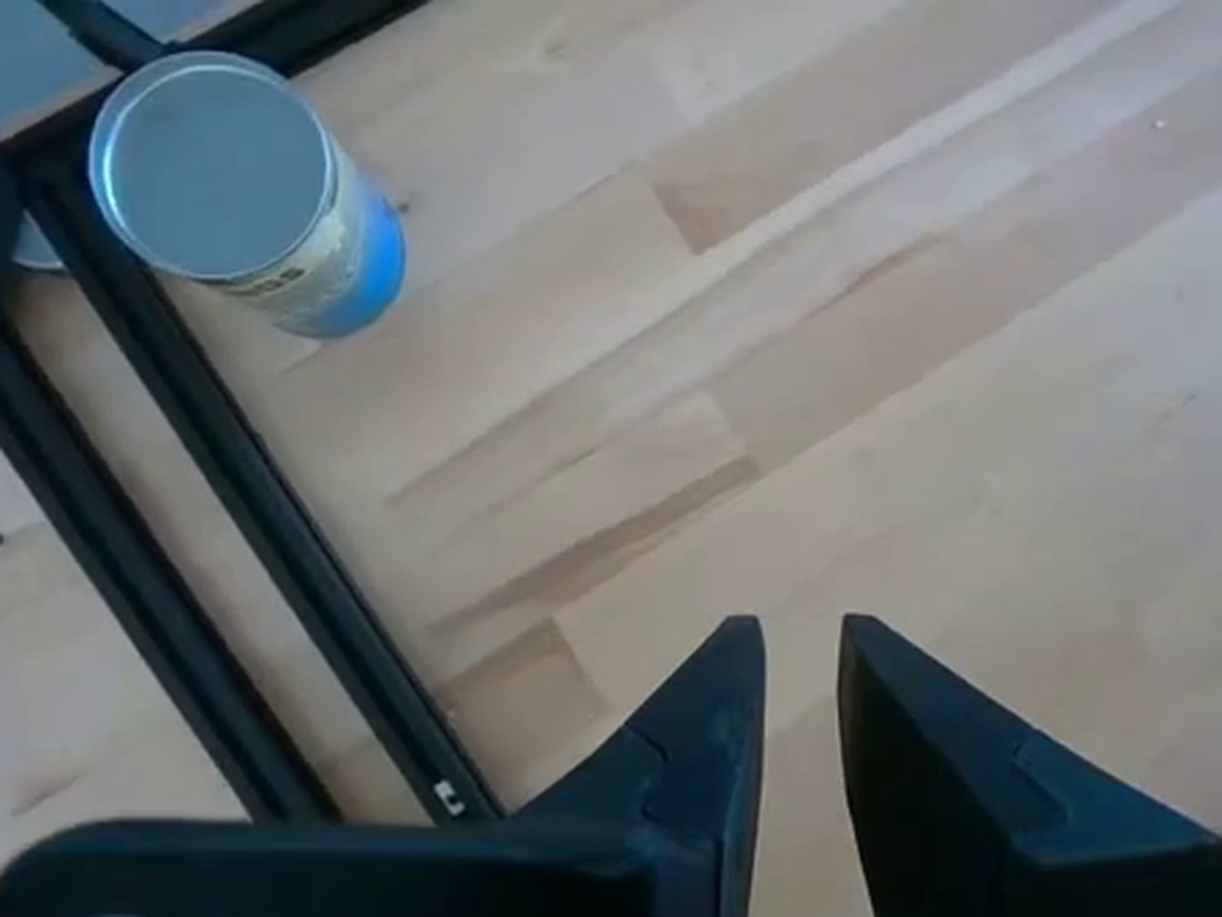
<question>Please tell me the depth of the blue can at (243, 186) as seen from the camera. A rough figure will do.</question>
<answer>26 cm</answer>
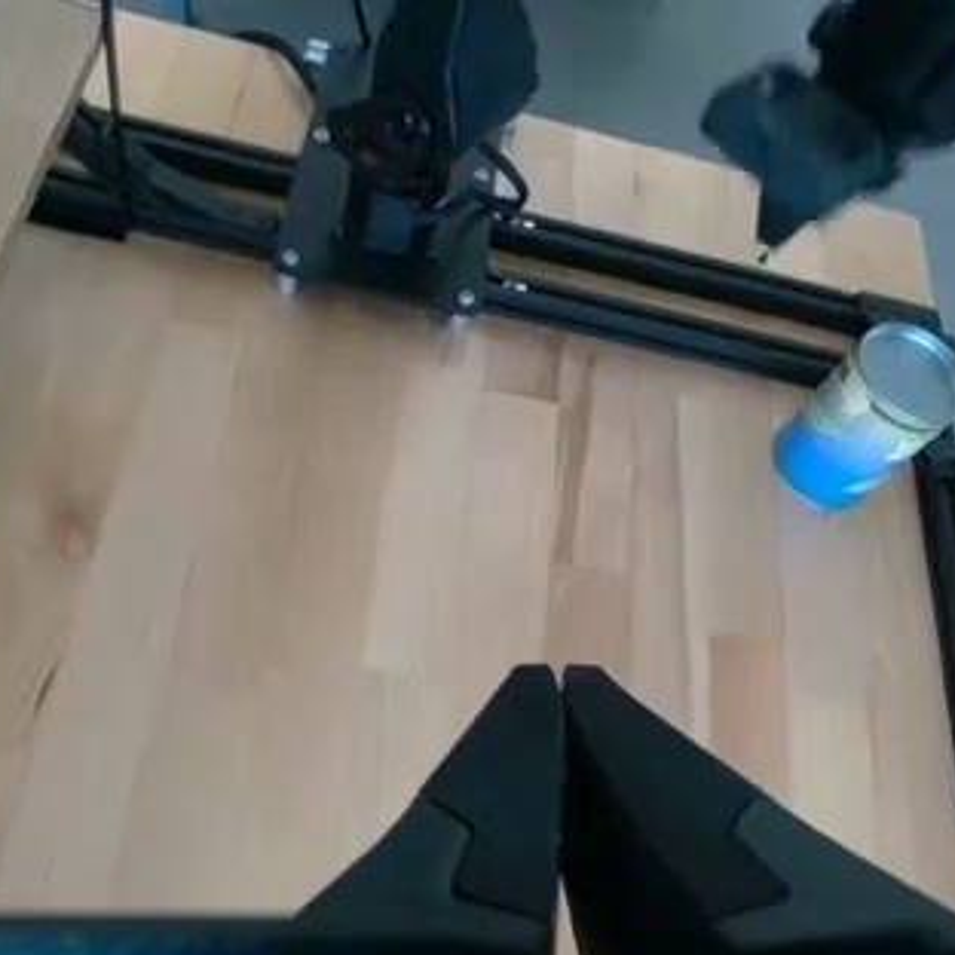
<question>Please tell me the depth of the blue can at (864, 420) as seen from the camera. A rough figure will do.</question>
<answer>54 cm</answer>
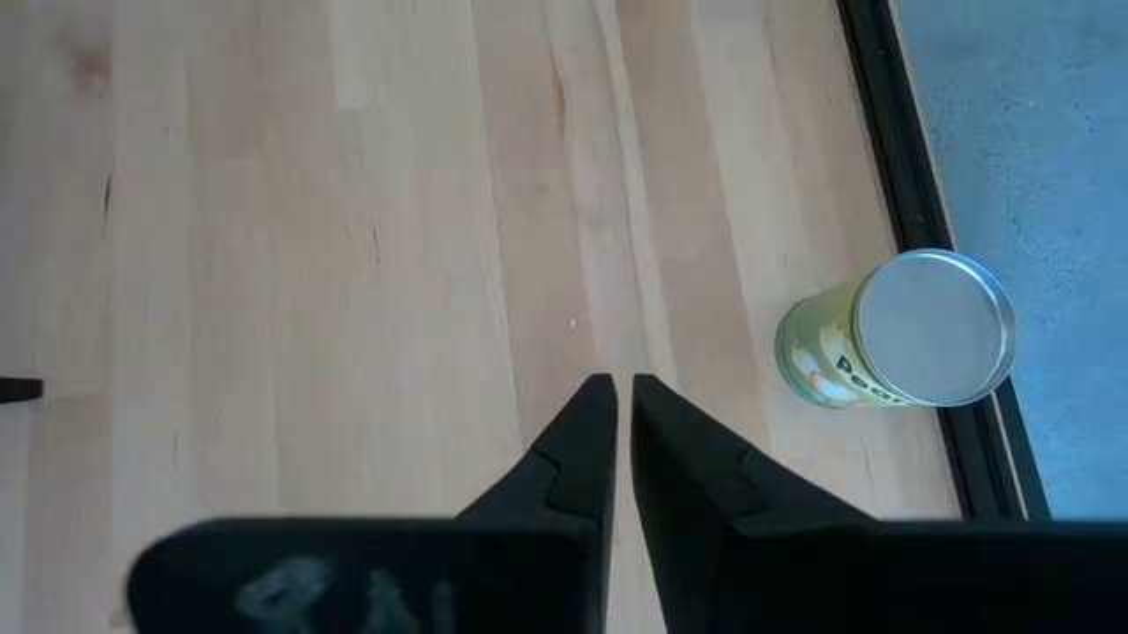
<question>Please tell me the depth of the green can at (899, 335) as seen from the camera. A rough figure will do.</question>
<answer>24 cm</answer>
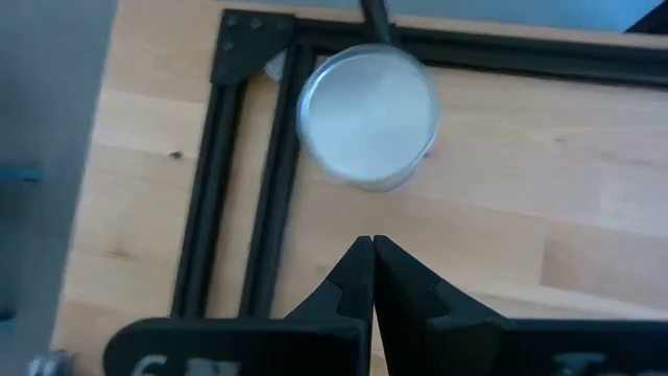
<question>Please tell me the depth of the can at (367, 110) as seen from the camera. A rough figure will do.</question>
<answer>17 cm</answer>
